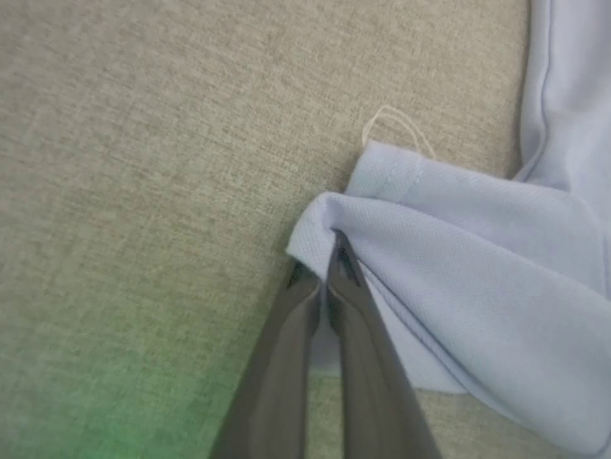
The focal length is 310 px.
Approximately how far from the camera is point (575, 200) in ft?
0.381

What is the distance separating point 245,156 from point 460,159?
77 mm

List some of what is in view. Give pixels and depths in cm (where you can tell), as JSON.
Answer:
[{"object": "loose white thread", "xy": [387, 107]}, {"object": "sleeve", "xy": [479, 254], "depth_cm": 10.8}]

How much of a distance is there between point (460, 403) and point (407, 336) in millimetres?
33

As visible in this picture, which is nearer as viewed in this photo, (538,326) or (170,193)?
(170,193)

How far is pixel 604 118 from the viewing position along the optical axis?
12.6cm

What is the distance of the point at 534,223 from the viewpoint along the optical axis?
0.116m

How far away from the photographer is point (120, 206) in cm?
8.3

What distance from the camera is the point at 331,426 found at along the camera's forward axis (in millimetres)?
93

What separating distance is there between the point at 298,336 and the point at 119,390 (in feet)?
0.165

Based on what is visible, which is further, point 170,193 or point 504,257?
point 504,257

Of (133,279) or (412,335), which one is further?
(412,335)

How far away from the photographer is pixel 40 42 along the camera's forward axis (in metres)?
0.080

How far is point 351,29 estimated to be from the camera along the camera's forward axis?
0.344 ft

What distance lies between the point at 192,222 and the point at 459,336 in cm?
9.5

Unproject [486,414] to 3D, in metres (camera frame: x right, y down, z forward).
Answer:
(0.066, 0.068, 0.112)

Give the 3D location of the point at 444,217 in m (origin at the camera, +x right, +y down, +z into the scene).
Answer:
(0.050, -0.004, 0.110)

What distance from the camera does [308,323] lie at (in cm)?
7.5
